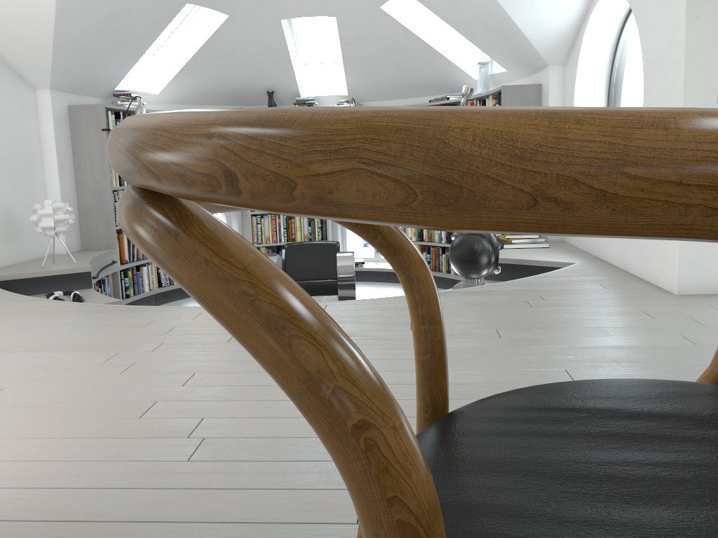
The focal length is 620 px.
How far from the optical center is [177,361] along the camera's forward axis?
232 cm

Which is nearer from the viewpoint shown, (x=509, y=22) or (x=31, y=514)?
(x=31, y=514)

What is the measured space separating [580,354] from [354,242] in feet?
92.6

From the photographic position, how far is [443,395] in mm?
583

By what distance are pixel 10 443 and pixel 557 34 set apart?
4.51 meters

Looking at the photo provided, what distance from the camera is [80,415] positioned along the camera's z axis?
6.03 feet

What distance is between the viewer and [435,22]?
247 inches

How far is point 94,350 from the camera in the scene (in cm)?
251

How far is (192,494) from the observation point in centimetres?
136

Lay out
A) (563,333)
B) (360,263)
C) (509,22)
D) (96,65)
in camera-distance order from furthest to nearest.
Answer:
1. (360,263)
2. (96,65)
3. (509,22)
4. (563,333)

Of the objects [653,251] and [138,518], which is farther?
[653,251]

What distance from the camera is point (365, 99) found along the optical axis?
7.55m

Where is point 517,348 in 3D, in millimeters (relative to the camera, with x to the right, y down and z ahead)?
(594, 369, 2336)

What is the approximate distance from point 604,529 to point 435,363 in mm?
244

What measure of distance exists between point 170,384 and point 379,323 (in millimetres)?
1011

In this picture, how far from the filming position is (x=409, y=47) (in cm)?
648

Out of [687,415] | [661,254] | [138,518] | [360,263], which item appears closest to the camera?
[687,415]

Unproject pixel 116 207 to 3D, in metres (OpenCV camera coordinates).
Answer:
(-2.34, -0.41, 5.98)

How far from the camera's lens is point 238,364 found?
7.42 ft

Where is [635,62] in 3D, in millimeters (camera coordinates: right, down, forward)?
(10748, -7299, 24149)

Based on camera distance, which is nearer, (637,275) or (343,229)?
(637,275)

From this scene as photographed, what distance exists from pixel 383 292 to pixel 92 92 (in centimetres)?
360

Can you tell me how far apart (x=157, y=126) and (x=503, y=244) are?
16.2 feet
